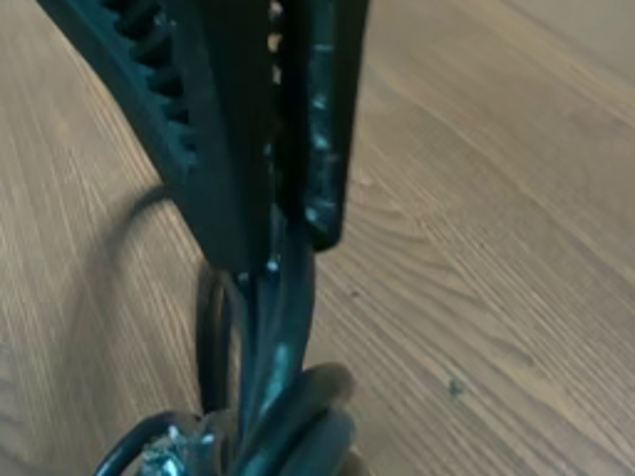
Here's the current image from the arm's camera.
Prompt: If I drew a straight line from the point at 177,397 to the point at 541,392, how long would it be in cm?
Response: 20.6

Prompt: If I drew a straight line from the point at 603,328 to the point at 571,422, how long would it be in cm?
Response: 7.5

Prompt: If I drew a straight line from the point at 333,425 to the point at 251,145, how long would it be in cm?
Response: 3.5

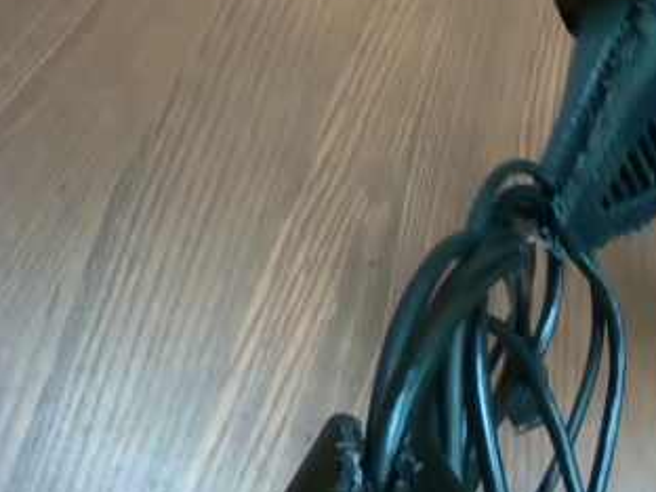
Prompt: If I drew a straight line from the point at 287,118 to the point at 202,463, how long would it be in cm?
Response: 26.6

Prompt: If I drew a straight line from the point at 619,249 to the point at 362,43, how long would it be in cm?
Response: 28.5

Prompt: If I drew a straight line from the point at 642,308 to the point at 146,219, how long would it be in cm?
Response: 38.7

